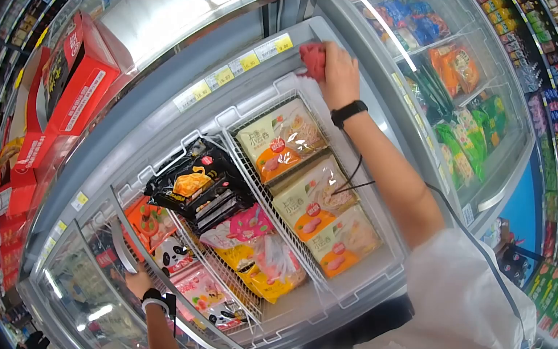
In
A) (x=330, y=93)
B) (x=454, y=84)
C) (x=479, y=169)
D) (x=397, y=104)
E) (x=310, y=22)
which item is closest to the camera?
(x=330, y=93)

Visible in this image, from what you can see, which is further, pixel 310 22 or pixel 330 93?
pixel 310 22

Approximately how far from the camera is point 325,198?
0.717 m

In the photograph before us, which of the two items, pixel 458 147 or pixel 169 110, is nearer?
pixel 169 110

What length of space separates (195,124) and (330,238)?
59.0 cm

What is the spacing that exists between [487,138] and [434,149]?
1.884 ft

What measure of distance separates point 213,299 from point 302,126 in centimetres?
69.2

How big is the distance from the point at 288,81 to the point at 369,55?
22.4cm

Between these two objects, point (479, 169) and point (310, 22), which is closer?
point (310, 22)

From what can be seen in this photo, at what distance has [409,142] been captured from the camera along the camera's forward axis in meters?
0.504

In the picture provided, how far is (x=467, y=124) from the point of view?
2.034 ft

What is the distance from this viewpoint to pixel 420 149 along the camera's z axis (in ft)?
1.546

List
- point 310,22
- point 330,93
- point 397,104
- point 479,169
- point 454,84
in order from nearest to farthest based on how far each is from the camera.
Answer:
point 330,93 < point 310,22 < point 397,104 < point 479,169 < point 454,84

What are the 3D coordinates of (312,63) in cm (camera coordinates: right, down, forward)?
(5.3, -18.6, 33.7)

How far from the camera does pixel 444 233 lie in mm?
220

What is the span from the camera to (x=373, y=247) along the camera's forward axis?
74.5 centimetres

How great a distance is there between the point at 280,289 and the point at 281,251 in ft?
0.598

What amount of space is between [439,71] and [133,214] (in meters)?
1.424

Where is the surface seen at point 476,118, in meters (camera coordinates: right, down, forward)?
(0.813, -0.234, 0.636)

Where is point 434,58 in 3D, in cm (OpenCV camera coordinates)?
(71.1, -54.3, 74.7)

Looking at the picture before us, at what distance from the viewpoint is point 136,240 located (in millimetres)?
497

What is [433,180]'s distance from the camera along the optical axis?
47.4cm

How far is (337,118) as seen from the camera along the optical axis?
372mm
